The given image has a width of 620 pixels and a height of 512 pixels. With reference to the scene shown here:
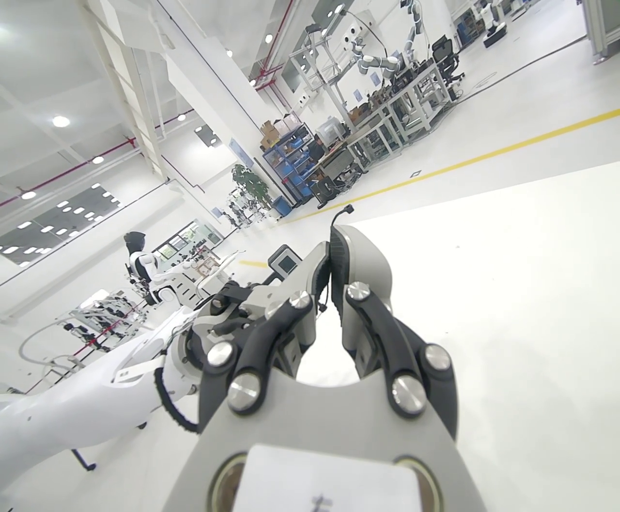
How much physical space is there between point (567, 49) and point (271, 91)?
6431mm

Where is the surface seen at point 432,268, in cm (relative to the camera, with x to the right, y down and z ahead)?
(20.2, 5.6, 41.9)

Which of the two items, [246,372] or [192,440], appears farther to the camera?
[192,440]

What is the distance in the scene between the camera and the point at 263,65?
20.423 feet

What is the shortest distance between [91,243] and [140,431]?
569.7 centimetres

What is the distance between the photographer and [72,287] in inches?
198.64

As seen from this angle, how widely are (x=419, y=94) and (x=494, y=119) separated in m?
1.401

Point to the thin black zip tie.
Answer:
(347, 209)

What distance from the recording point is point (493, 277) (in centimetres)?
32.9

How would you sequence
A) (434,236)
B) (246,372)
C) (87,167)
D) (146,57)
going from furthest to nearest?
(87,167) → (146,57) → (434,236) → (246,372)

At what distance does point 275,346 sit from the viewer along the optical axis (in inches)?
2.91

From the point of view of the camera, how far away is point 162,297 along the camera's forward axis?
2486mm

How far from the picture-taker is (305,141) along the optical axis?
4.603 m

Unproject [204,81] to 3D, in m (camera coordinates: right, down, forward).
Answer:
(-2.437, -3.093, 4.238)

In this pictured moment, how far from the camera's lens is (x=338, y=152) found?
429.7cm

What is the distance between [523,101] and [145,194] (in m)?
8.363

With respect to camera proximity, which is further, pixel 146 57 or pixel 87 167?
pixel 87 167

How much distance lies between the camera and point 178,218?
635.4cm
